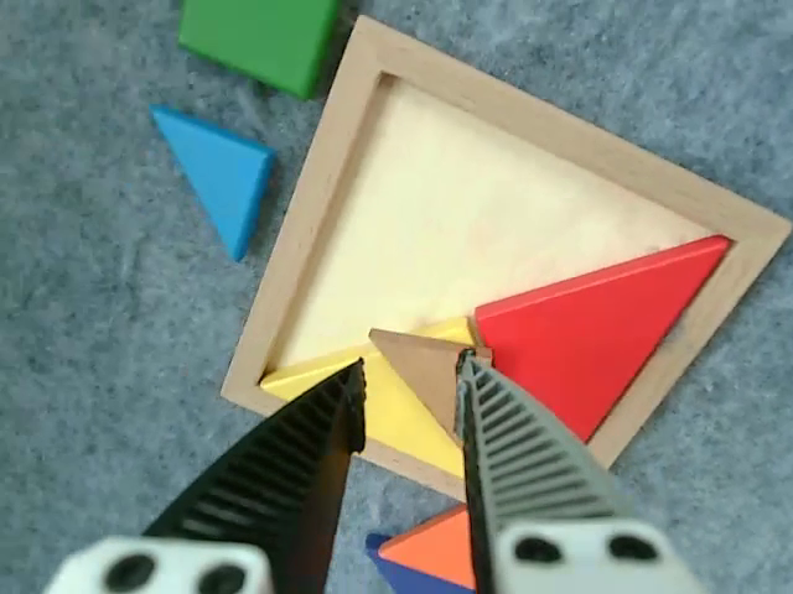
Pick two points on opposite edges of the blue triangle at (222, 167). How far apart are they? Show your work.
True size ≈ 2.3 cm
Endpoints: (191, 185), (261, 146)
Apparent size = sqrt((261 - 191)^2 + (185 - 146)^2) = 80 px
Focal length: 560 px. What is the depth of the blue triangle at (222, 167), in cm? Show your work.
Distance = focal length * true size / apparent size = 560 * 2.3 / 80 = 16.1 cm
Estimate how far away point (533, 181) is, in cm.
15.2
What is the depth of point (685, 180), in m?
0.141
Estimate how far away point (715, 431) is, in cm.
17.6
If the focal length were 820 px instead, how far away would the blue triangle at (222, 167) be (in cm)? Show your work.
Distance = focal length * true size / apparent size = 820 * 2.3 / 80 = 23.6 cm
